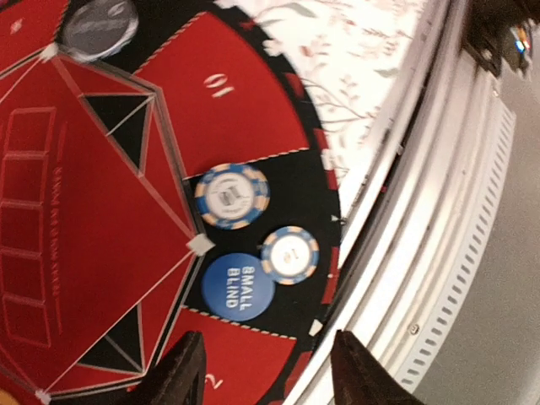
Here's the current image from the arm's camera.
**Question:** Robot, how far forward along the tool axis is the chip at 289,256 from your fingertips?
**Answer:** 0.094 meters

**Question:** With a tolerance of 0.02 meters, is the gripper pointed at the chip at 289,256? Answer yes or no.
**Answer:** no

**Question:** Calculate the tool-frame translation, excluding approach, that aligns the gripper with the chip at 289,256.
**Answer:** right: 0.014 meters, down: 0.031 meters

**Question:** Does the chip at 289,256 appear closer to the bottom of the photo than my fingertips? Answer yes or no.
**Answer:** no

